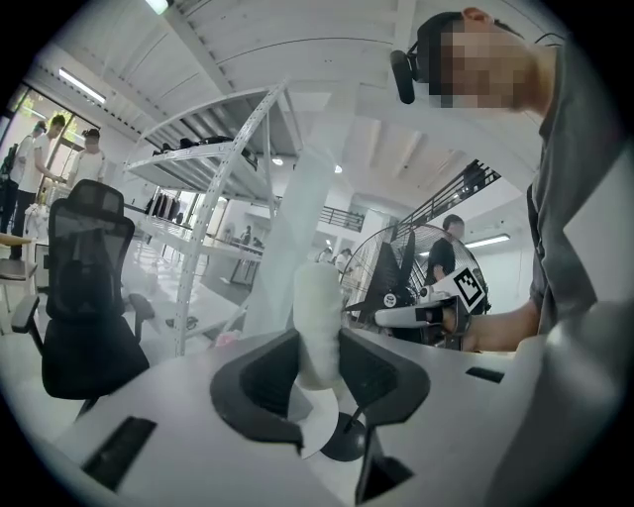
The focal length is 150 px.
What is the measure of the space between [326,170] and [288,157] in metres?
0.42

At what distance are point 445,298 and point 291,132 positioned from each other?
114.4 centimetres

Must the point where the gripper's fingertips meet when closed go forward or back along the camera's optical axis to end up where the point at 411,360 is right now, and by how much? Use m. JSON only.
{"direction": "back", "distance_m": 0.053}

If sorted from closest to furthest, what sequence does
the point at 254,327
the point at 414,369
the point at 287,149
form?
1. the point at 414,369
2. the point at 254,327
3. the point at 287,149

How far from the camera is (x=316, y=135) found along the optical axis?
3.060 ft

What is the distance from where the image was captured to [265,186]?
793 mm

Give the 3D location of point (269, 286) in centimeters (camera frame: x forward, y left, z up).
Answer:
(85.2, 28.1, -19.9)

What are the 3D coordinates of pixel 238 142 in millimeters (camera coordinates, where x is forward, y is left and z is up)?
(466, 310, 436)

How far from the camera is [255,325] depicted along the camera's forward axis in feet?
2.75

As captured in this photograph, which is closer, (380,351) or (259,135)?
(380,351)

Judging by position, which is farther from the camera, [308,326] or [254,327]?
[254,327]

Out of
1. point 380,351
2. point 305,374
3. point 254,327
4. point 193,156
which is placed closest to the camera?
point 380,351

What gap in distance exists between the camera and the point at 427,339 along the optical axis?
0.18 meters

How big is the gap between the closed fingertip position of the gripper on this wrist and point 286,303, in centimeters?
82.1

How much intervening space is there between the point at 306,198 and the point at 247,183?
1.297 feet

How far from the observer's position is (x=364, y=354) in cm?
7.8

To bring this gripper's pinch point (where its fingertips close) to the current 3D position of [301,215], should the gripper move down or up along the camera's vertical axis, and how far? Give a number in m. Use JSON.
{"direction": "up", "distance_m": 0.280}

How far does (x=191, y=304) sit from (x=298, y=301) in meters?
1.05

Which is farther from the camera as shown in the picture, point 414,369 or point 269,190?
point 269,190

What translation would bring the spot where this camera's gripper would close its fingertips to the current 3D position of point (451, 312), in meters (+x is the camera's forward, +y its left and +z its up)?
(0.054, -0.184, -0.032)

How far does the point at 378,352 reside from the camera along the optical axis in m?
0.07

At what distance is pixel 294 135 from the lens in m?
0.86

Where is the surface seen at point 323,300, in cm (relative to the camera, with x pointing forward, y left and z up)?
(10.4, -0.4, -3.4)

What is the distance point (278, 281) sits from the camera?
84.9cm

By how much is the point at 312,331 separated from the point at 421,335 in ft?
0.65

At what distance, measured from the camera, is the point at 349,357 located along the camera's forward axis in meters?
0.09

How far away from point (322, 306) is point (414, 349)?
0.06m
